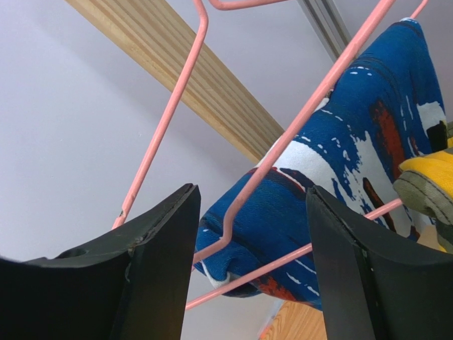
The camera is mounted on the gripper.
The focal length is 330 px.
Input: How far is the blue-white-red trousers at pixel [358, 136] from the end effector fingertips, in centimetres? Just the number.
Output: 12.4
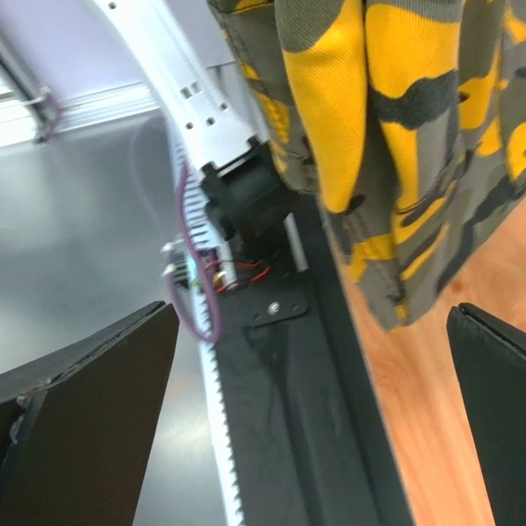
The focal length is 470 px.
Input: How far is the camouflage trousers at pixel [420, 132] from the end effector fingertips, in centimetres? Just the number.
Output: 8.2
